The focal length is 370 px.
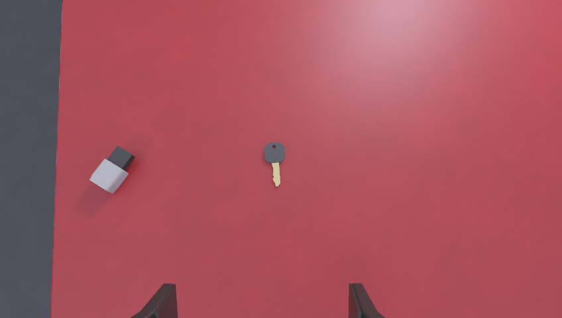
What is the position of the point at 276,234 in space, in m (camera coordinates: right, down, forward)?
(-0.004, 0.072, 0.356)

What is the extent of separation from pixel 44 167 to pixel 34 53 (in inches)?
16.23

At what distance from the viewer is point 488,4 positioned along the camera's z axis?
0.440 m

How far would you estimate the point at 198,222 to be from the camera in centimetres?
35.7

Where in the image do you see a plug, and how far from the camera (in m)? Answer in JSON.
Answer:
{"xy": [112, 170], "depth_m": 0.350}

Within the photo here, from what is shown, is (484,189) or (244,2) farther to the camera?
(244,2)

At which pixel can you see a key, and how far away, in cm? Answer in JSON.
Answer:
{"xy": [275, 159], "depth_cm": 37.5}

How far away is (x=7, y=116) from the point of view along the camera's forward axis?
46.50 inches

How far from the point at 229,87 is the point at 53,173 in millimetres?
980

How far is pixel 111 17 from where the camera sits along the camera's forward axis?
42.2cm

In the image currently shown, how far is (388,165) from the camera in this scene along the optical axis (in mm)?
378

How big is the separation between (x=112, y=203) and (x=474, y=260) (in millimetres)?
353

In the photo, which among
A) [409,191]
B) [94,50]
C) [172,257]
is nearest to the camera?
[172,257]

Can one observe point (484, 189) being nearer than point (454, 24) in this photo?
Yes

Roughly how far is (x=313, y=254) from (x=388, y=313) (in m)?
0.085

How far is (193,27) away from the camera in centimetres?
42.1

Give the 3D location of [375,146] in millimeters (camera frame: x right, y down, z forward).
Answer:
(98, -13, 384)

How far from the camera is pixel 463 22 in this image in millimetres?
431

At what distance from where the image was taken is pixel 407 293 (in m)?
0.343
